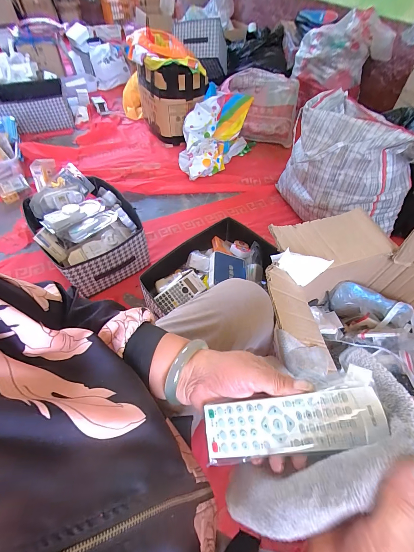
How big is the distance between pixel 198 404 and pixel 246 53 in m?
2.201

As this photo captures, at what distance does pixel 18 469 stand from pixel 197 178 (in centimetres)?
136.6

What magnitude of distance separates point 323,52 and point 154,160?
1.100 metres

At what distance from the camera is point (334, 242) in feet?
2.095

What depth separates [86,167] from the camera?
151.6cm

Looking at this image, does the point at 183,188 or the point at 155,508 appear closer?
the point at 155,508

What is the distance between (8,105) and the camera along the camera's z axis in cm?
171.9

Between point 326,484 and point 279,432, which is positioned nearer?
point 326,484

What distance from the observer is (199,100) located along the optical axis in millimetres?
1437

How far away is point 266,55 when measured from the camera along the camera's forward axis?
1.927 meters

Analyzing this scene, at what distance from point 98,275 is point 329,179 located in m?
0.865

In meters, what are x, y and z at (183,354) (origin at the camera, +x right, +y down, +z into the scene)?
(-0.026, 0.088, 0.291)

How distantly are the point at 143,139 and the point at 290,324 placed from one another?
163.6 cm

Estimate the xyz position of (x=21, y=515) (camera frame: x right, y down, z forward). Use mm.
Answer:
(-101, 130, 142)

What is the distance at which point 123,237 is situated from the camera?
0.924 meters

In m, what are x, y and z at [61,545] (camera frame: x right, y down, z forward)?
(-0.083, 0.154, 0.150)

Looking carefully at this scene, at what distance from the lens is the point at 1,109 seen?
1.731 m

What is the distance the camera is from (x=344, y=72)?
5.005 feet

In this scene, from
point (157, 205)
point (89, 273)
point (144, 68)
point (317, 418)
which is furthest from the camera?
point (144, 68)

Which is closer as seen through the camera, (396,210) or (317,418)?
(317,418)

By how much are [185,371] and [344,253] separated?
519 millimetres

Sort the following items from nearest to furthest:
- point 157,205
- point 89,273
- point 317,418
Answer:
point 317,418 < point 89,273 < point 157,205

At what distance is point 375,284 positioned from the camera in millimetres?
747
